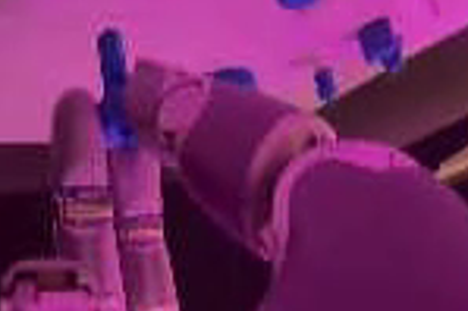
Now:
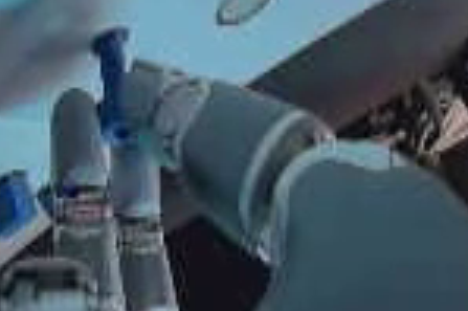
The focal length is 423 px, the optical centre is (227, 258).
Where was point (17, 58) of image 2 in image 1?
out of view
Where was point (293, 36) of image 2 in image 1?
out of view
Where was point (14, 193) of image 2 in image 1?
[391, 32]
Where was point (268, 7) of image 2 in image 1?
out of view
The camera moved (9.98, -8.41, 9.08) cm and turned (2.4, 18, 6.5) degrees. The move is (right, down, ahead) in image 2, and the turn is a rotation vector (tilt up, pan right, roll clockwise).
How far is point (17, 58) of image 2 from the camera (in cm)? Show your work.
Match in image 1: out of view, so can't triangulate
Estimated depth ~ 10.9 cm
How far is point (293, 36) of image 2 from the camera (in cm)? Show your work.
Match in image 1: out of view, so can't triangulate
Estimated depth ~ 21.1 cm
